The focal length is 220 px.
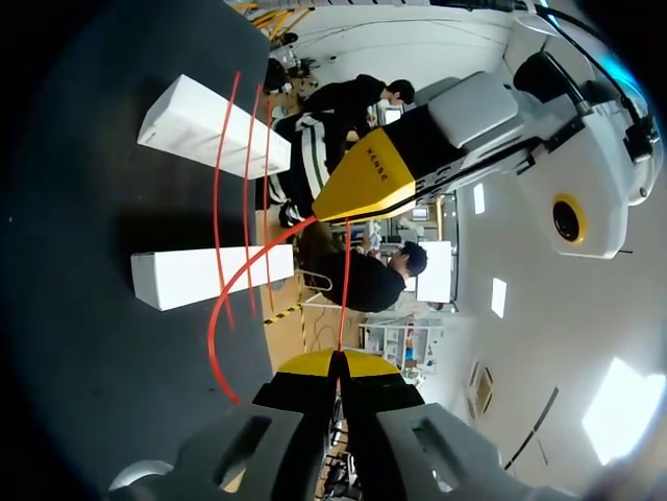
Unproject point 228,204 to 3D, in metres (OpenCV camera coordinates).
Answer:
(-0.221, -0.103, 0.393)

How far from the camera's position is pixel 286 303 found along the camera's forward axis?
1937mm

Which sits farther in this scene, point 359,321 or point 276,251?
point 359,321

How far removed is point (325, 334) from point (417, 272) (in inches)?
72.40

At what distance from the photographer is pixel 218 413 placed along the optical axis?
1.021 ft

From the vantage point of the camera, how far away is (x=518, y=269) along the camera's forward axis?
7.356ft

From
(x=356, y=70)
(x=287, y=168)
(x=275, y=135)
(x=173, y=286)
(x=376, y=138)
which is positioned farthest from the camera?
(x=356, y=70)

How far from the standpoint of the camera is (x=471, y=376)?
3.431 metres

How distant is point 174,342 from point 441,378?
209.79 inches

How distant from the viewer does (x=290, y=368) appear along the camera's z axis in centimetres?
7.7

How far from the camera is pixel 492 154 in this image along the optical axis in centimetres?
7.5

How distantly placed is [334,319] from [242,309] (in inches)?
108.57

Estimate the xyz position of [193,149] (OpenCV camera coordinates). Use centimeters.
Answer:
(-22.8, -16.5, 25.9)

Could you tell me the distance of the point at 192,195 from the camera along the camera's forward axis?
1.004 feet

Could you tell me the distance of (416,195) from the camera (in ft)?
0.329

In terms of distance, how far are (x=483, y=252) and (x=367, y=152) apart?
4.651 meters

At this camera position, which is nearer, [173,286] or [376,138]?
[376,138]

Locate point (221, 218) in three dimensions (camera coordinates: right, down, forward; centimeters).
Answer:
(-22.6, -7.1, 37.7)

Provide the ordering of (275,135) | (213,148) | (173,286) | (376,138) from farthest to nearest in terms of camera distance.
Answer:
1. (275,135)
2. (213,148)
3. (173,286)
4. (376,138)

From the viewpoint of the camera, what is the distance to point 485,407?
2421 mm

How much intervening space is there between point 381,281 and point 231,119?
1.117 metres

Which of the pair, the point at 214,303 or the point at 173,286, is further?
the point at 214,303

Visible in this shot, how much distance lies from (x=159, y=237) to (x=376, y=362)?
34.0 centimetres
